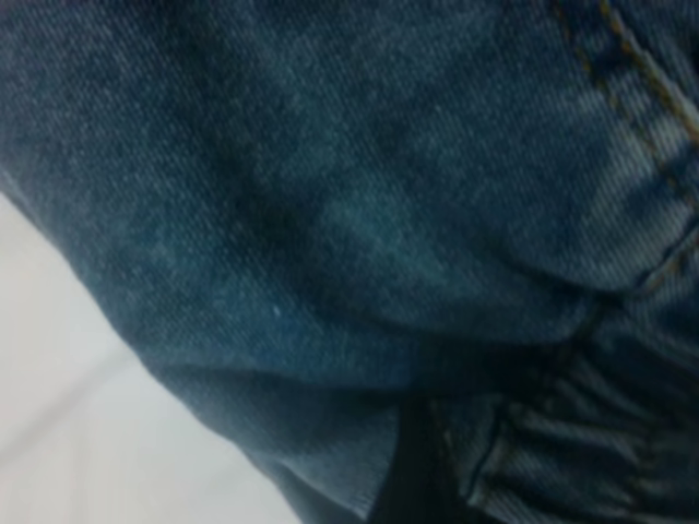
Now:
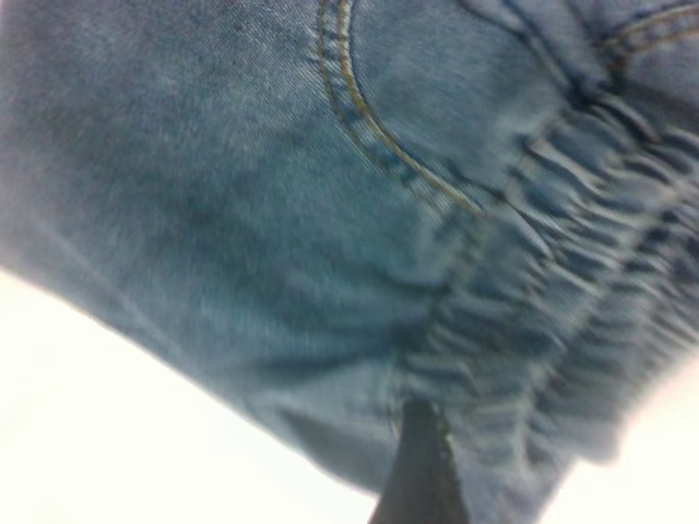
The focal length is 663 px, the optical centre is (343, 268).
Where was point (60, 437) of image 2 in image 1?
[57, 480]
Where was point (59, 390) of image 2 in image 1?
[53, 415]
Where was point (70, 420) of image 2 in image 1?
[70, 459]
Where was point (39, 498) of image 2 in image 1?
out of view
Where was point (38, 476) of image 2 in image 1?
out of view
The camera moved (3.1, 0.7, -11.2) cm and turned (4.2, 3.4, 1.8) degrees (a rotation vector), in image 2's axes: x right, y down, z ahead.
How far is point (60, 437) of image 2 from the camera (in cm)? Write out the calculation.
Same point in image 1: (57, 480)
Lens distortion: small
Corrected for the turn = (57, 480) rotated by (-4.2, -3.4, -1.8) degrees = (8, 552)
Disparity in y = 552 - 437 = 115 px
Pixels from centre = 552 - 268 = 284 px
Depth = (focal length * move down - pixels from centre * move ahead) / disparity = (663 * 0.7 - 284 * (-11.2)) / 115 = (464.1 - (-3180.8)) / 115 = 3644.9 / 115 = 31.7 cm
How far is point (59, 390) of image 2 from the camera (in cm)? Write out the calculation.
Same point in image 1: (53, 415)
Lens distortion: small
Corrected for the turn = (53, 415) rotated by (-4.2, -3.4, -1.8) degrees = (4, 482)
Disparity in y = 482 - 390 = 92 px
Pixels from centre = 482 - 268 = 214 px
Depth = (focal length * move down - pixels from centre * move ahead) / disparity = (663 * 0.7 - 214 * (-11.2)) / 92 = (464.1 - (-2396.8)) / 92 = 2860.9 / 92 = 31.1 cm
